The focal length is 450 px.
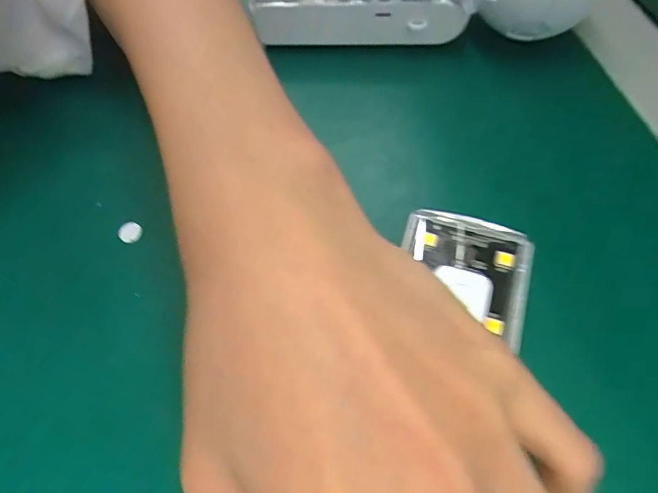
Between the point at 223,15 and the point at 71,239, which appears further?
the point at 71,239

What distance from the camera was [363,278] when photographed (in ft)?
0.385

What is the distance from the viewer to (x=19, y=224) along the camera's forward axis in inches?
8.74

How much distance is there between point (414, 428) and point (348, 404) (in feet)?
0.048

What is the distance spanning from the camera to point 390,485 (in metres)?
0.091

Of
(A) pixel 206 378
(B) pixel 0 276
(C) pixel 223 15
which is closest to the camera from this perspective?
(A) pixel 206 378

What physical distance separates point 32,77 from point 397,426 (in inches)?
10.29

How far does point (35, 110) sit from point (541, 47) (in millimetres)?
271

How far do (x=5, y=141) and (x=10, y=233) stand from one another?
2.09 inches

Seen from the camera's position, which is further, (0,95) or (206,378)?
(0,95)

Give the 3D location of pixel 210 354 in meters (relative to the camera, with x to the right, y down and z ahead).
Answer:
(-0.030, 0.028, 0.115)

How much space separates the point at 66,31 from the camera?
21.3cm

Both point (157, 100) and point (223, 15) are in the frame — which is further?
point (223, 15)

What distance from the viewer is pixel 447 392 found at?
0.106m

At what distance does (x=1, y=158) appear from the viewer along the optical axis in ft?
0.770

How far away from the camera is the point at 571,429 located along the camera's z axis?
0.120 meters

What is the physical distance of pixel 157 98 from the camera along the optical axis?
15.8 cm

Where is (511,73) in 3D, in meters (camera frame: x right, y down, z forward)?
(0.094, -0.090, 0.233)

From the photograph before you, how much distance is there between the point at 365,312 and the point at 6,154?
8.87 inches

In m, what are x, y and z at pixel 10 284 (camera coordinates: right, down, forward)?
(-0.149, 0.018, 0.211)

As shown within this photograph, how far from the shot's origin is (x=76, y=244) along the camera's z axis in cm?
21.3

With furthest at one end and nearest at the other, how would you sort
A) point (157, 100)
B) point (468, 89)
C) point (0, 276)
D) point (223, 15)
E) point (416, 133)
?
point (416, 133) > point (468, 89) > point (0, 276) > point (223, 15) > point (157, 100)
